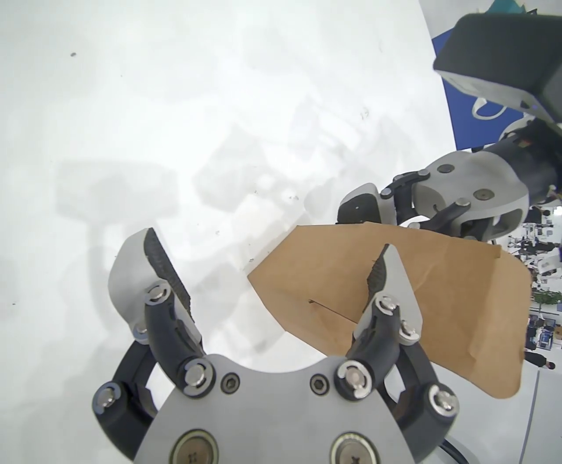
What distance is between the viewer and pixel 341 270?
13.8cm

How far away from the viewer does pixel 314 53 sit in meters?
0.239

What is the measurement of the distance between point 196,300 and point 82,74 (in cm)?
17.4

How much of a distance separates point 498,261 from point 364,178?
0.224m

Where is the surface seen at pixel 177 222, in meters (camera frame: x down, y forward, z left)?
(-0.012, 0.160, 0.074)

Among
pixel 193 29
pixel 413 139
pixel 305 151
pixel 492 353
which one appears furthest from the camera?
pixel 413 139

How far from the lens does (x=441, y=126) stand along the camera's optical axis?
47.8cm

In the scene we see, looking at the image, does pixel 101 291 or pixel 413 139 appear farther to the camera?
pixel 413 139

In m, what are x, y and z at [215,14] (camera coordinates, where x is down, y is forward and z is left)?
(-0.194, 0.170, 0.051)

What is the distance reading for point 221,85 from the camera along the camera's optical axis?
0.176 meters

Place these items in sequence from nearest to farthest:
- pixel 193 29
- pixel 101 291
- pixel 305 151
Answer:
pixel 101 291 < pixel 193 29 < pixel 305 151

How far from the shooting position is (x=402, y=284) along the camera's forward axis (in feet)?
0.304

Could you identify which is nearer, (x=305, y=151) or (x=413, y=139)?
(x=305, y=151)

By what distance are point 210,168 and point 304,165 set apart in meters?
0.109

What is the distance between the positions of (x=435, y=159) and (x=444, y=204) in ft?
1.366

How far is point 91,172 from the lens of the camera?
12.9cm

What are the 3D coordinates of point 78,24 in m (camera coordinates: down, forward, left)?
(-0.139, 0.117, 0.128)

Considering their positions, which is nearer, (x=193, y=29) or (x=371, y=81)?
(x=193, y=29)

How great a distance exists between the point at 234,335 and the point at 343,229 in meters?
0.135

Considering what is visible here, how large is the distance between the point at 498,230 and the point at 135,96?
274mm

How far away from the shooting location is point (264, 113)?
202mm

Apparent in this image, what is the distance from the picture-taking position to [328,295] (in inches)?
5.09

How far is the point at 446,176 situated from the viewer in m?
0.159
